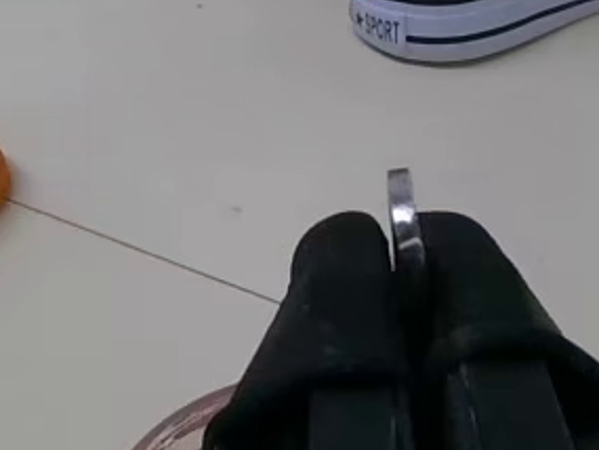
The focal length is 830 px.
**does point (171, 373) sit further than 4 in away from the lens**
yes

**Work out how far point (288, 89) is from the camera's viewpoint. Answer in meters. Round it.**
approximately 0.32 m

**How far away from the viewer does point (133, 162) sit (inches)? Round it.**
approximately 11 in

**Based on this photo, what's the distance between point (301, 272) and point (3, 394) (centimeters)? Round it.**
approximately 16 cm

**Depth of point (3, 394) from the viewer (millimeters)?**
approximately 214 mm

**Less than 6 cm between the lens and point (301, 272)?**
no

